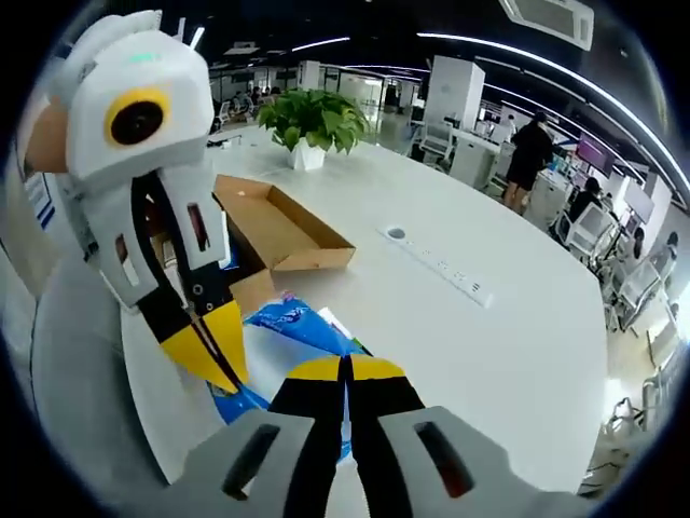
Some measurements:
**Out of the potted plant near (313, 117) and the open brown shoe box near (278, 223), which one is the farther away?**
The potted plant is farther.

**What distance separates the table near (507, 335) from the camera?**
The depth is 31.1 cm.

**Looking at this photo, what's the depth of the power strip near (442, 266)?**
Maybe 43.6 cm.

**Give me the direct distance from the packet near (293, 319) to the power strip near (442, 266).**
Roughly 37.7 cm.

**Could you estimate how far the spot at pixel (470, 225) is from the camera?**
It's 58.3 cm away.

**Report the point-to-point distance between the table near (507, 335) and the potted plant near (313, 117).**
About 73.7 cm, straight-line.

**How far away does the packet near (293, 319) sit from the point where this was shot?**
Looks like 13.9 cm.

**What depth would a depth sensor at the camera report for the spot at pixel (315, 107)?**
The spot at pixel (315, 107) sits about 57.8 cm away.

